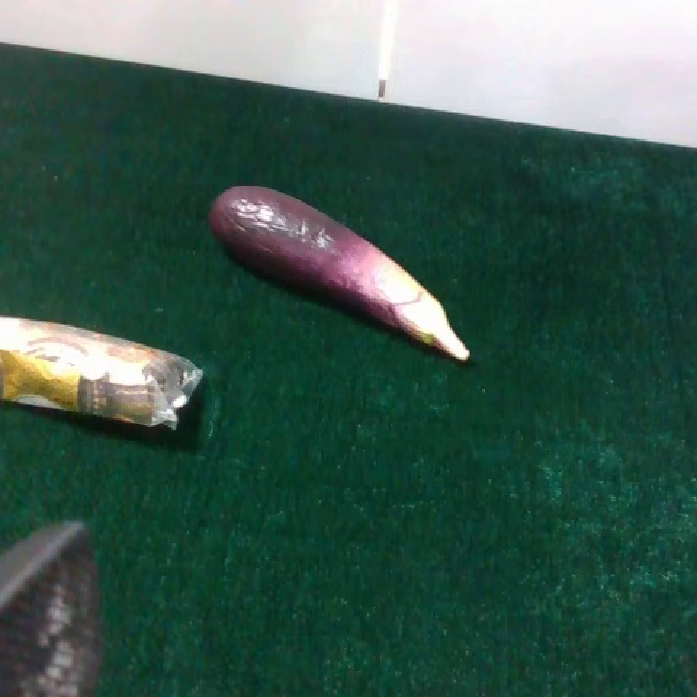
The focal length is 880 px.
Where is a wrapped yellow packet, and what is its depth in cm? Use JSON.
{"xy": [66, 371], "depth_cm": 42.7}
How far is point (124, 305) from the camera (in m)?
0.499
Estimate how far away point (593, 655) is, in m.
0.396
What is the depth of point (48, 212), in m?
0.542
